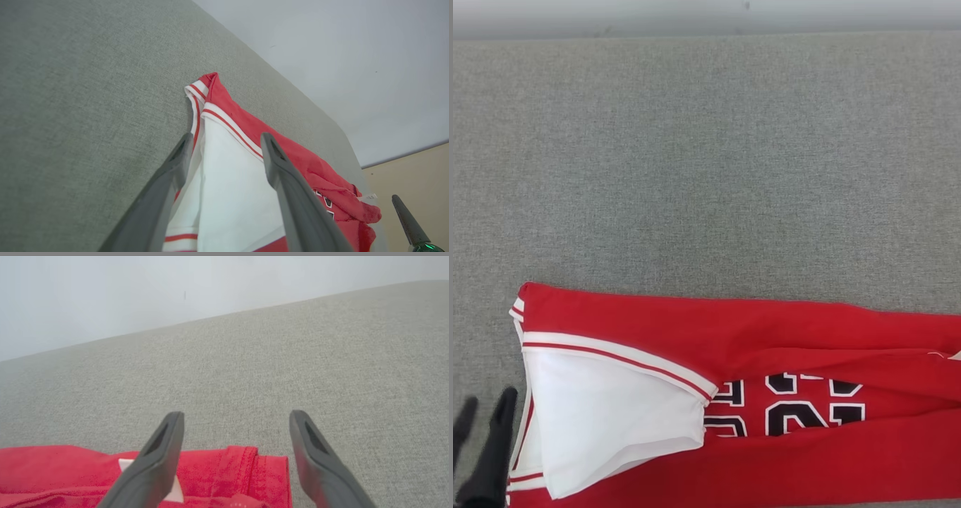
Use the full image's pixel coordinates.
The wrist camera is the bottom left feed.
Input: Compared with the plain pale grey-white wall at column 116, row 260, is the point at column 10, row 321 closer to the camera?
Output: no
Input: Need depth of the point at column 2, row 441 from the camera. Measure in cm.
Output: 25.6 cm
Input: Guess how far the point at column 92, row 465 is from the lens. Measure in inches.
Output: 7.5 in
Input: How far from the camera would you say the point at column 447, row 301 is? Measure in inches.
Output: 11.2 in
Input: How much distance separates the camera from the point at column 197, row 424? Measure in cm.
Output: 20.7 cm
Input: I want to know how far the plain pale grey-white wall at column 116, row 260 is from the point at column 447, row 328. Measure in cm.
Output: 53.4 cm
